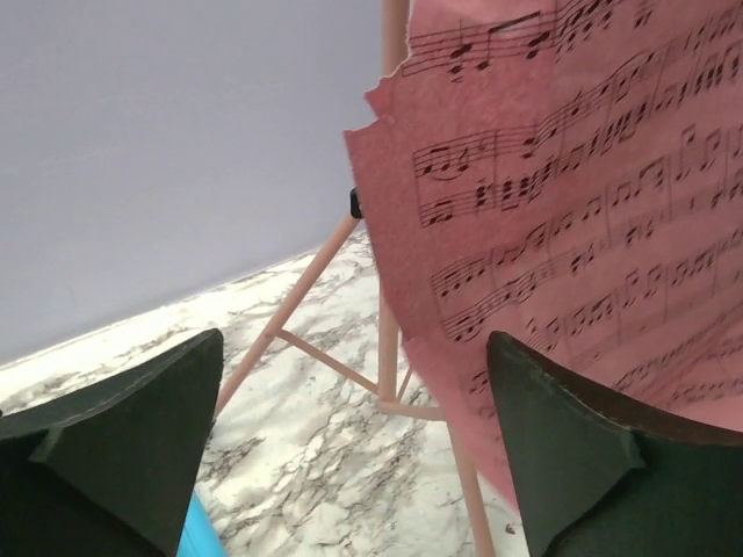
Tell me whether the jaws would still fall short of the pink page once pushed 40 millimetres along their axis. Yes or no?
=> No.
I need to line up with the pink page. How far sideways, in millimeters? A rough figure will do. Tell me briefly.
=> Best guess: 38 millimetres to the right.
Determine the left-right offset of the light-blue tube from the fingertips. I need it in millimeters. A rough figure will do. Tell me briefly.
=> Approximately 131 millimetres to the left.
